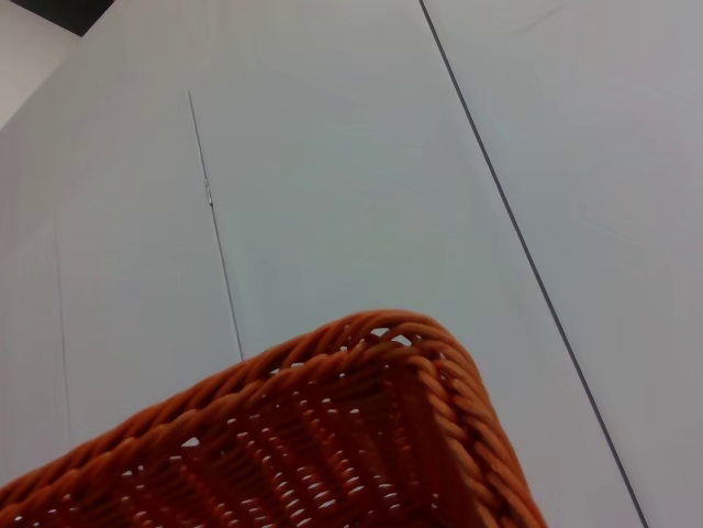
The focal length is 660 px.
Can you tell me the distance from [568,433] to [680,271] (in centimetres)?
16.3

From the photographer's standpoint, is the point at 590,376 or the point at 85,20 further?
the point at 85,20

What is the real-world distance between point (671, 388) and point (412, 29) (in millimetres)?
494

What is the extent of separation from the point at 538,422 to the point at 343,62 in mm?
510

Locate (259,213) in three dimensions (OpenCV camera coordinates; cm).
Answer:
(-13.1, -6.8, 87.6)

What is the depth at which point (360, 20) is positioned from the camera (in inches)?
33.49

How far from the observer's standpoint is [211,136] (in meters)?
0.986

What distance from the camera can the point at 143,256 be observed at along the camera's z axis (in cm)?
101.3

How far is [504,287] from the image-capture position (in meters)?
0.635

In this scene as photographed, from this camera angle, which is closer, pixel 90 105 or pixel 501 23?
pixel 501 23

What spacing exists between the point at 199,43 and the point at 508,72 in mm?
577

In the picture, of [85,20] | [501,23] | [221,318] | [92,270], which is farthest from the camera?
[85,20]

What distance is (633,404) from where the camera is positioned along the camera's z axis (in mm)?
544

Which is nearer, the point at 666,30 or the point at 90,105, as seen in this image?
the point at 666,30

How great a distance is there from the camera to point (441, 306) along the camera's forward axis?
0.672 metres

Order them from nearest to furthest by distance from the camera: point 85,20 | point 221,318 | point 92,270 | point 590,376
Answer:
point 590,376 → point 221,318 → point 92,270 → point 85,20

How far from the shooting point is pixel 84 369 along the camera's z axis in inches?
40.74

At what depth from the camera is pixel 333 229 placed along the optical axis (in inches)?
31.05

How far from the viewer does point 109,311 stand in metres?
1.031

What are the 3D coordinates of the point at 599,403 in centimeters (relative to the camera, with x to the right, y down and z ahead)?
(20.0, 11.4, 55.8)

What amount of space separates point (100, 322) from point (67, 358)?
0.091 metres

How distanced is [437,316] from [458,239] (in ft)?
0.268

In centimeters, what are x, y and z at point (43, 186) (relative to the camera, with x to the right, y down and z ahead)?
(-59.9, -15.0, 127.5)
